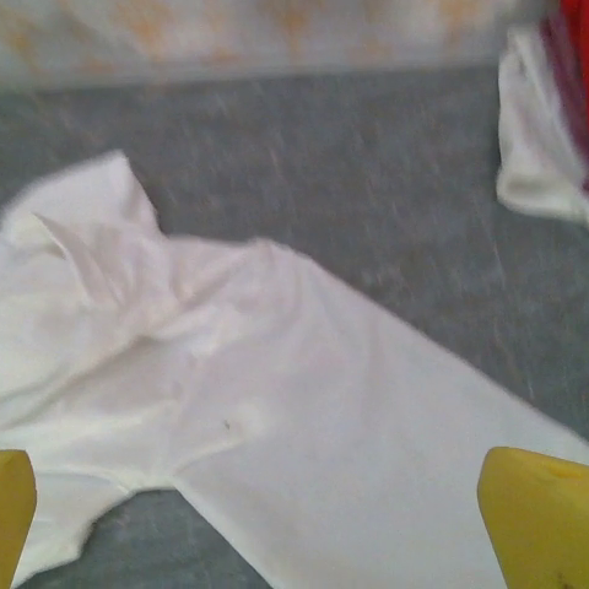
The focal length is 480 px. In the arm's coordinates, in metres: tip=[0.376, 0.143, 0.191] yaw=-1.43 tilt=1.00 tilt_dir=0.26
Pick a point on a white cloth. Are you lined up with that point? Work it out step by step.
White cloth: at (220, 373)
Spot straight below the gripper: (316, 533)
Gap right in the image ≈ -0.053 m
Gap up in the image ≈ 0.089 m
Image right, in the arm's axes = (cos(yaw), sin(yaw)) = (cos(-1.43), sin(-1.43)) = (0.140, -0.990)
Image up, in the arm's axes = (-sin(yaw), cos(yaw)) = (0.990, 0.140)
Move = gap right × image right + gap up × image up = -0.053 × (0.140, -0.990) + 0.089 × (0.990, 0.140) = (0.081, 0.065) m
New position = tip + move = (0.376, 0.143) + (0.081, 0.065) = (0.457, 0.208) m
Length of the move = √(0.081² + 0.065²) = 0.104 m
Lined up (within 0.02 m)? 0.104 ≥ 0.02, so no
